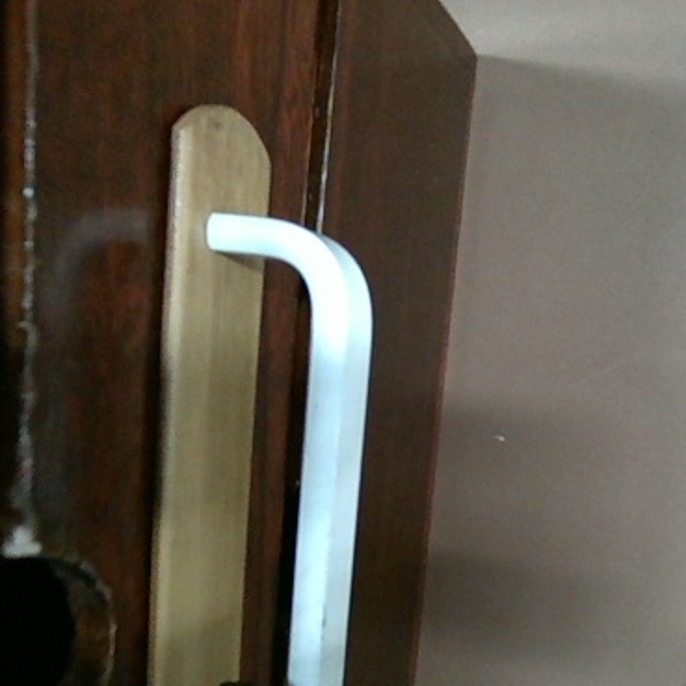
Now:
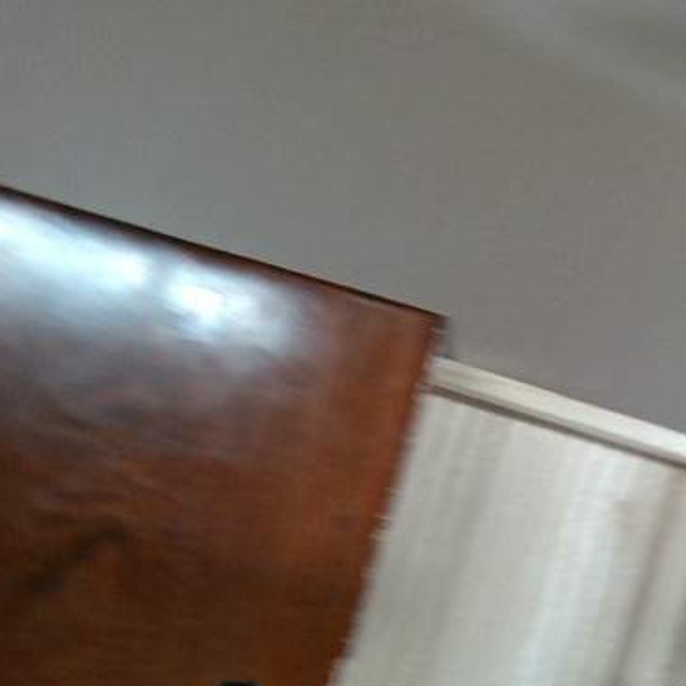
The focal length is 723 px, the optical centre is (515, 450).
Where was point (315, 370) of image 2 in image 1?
out of view
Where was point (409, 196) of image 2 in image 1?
out of view
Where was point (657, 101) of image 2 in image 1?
out of view
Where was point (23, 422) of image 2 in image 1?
out of view
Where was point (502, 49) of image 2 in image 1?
out of view
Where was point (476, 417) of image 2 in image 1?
out of view
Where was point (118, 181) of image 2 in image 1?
out of view
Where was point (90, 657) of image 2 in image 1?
out of view
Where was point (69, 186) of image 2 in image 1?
out of view
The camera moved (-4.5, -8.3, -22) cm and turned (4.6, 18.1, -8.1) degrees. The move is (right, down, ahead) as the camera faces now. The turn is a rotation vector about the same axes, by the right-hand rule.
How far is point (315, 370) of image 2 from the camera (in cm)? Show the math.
Match in image 1: out of view, so can't triangulate
Depth ≈ 28.0 cm
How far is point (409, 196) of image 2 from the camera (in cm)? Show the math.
Match in image 1: out of view, so can't triangulate
Depth ≈ 49.1 cm
